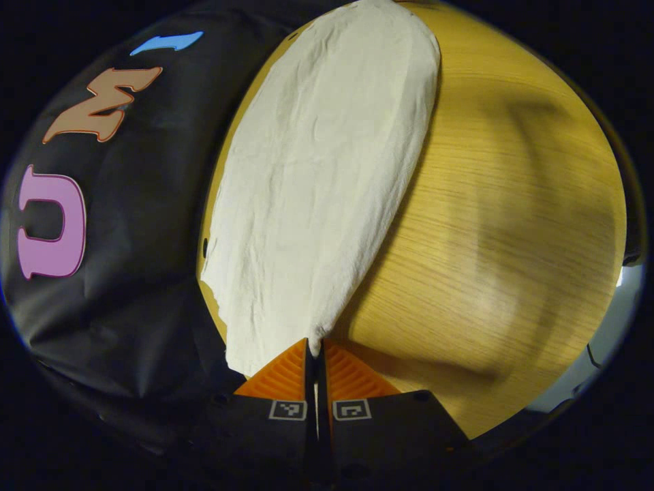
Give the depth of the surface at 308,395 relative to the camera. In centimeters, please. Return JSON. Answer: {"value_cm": 7.0}
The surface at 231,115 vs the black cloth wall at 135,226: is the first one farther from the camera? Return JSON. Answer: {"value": true}
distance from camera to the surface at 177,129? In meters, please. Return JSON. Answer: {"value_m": 0.388}
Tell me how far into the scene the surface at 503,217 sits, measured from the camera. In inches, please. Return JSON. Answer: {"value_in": 2.8}
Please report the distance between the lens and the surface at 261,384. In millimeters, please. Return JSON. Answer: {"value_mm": 76}
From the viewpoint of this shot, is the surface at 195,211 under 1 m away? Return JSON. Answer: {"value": true}
